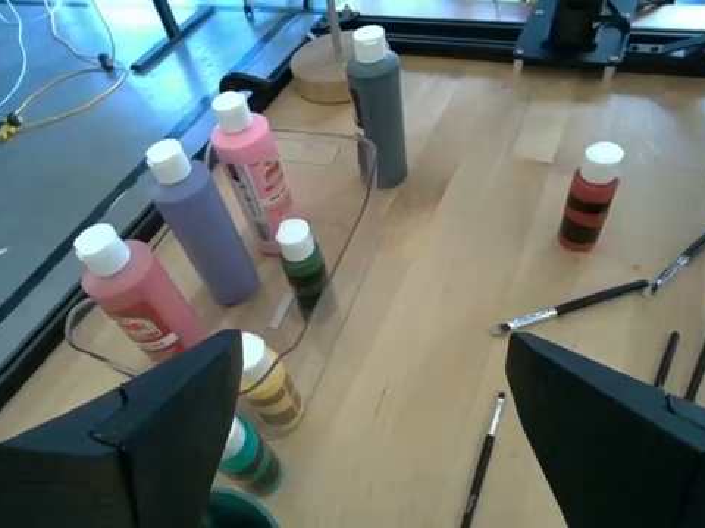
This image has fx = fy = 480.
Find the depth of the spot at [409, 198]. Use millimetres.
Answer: 511 millimetres
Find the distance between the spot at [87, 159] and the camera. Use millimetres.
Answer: 2153 millimetres
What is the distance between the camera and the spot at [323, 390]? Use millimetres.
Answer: 385 millimetres
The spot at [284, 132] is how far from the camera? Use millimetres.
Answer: 619 millimetres
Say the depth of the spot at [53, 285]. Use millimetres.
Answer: 1662 millimetres
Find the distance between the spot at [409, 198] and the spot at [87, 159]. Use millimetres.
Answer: 2135 millimetres
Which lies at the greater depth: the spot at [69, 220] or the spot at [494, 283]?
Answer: The spot at [69, 220]
